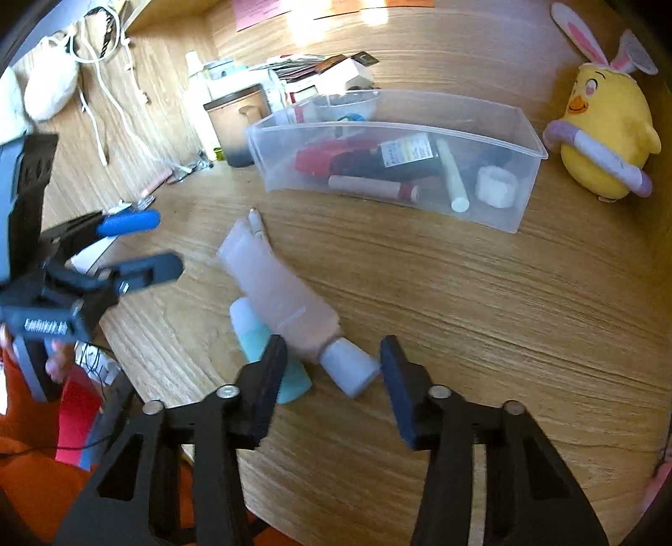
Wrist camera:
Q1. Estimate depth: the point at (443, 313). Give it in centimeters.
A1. 13.9 cm

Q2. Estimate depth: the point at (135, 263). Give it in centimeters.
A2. 10.9 cm

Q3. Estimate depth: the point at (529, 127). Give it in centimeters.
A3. 14.0 cm

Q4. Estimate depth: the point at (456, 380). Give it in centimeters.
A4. 11.2 cm

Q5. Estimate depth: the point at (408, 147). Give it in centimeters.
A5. 16.2 cm

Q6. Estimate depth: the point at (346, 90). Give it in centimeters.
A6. 32.3 cm

